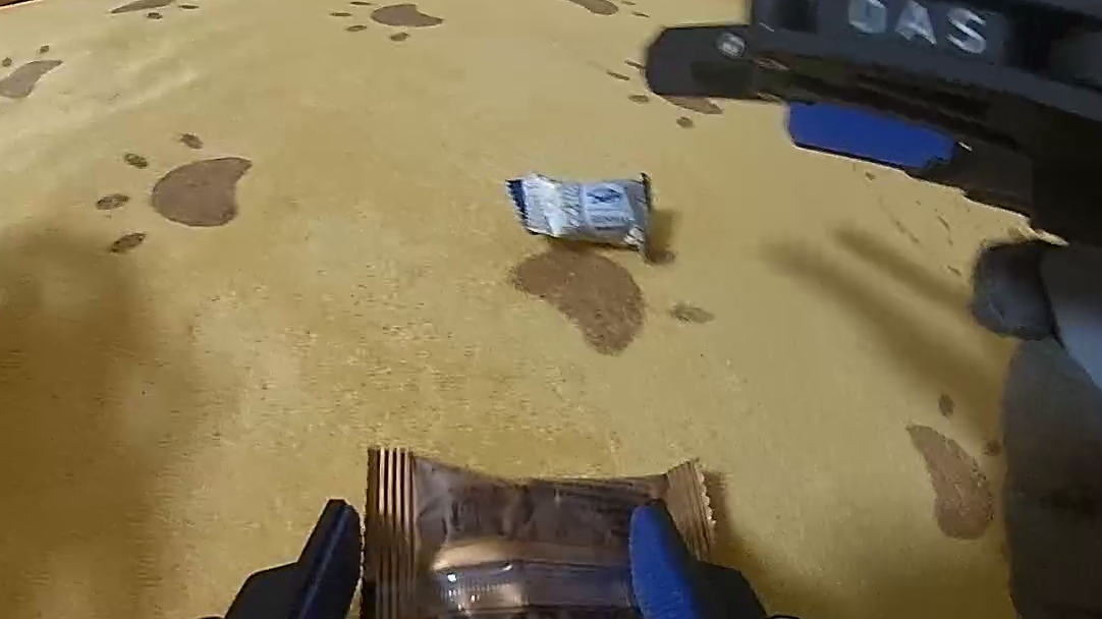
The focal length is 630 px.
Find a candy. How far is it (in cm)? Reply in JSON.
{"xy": [585, 208], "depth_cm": 20.3}
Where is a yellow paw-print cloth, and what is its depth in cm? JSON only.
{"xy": [294, 323], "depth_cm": 17.2}
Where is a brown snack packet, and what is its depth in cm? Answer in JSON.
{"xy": [529, 587], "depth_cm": 11.5}
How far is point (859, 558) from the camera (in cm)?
14.6
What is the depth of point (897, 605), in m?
0.137
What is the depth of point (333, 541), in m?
0.099
